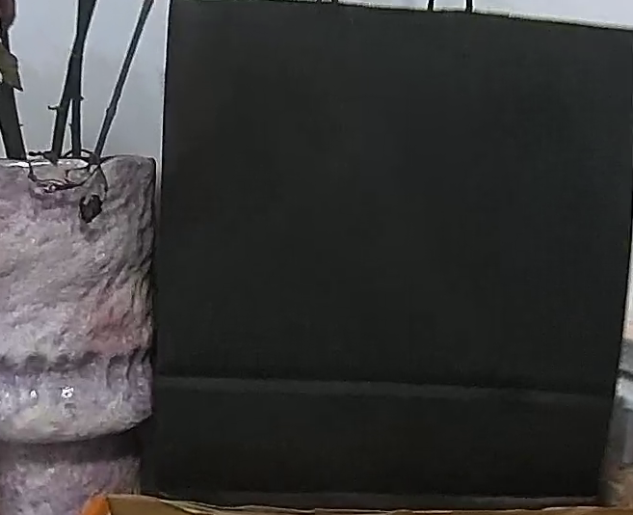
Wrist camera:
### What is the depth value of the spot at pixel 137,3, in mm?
444

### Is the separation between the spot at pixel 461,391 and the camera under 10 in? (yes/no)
no

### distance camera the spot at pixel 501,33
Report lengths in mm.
357

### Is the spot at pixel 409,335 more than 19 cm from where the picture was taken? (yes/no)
yes

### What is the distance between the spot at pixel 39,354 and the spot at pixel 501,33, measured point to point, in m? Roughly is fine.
0.29

